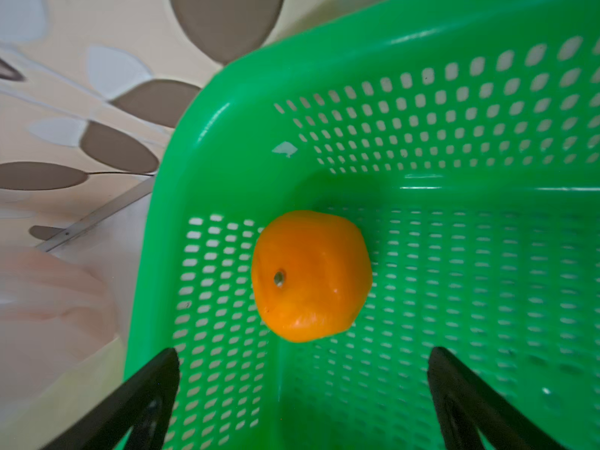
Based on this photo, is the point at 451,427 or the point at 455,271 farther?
the point at 455,271

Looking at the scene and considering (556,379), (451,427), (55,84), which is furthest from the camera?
(55,84)

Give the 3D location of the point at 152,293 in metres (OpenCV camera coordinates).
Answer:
(-0.079, 0.034, 0.136)

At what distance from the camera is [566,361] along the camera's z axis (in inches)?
4.74

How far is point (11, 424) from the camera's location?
0.741 ft

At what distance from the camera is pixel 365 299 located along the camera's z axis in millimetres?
154

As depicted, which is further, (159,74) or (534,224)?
(159,74)

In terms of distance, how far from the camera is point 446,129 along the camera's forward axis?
116mm

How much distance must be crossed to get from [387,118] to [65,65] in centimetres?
22.9

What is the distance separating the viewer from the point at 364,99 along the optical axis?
0.110 meters

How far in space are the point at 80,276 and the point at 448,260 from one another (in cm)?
41.6

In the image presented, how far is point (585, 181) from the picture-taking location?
0.119 metres

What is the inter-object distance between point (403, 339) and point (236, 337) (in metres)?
0.106

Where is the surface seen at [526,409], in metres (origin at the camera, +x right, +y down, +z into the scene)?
(0.112, 0.085, 0.126)

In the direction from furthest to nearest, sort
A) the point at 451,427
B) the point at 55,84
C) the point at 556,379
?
the point at 55,84 → the point at 556,379 → the point at 451,427

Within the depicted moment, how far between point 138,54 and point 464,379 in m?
0.257

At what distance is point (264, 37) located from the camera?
0.189 metres

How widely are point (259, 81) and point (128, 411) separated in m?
0.122

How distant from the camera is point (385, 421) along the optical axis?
0.517 ft

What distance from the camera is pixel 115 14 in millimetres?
158

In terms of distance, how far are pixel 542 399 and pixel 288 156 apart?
176 millimetres

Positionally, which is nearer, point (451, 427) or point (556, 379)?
point (451, 427)

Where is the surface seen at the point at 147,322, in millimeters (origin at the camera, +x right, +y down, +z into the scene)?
(-81, 48, 135)
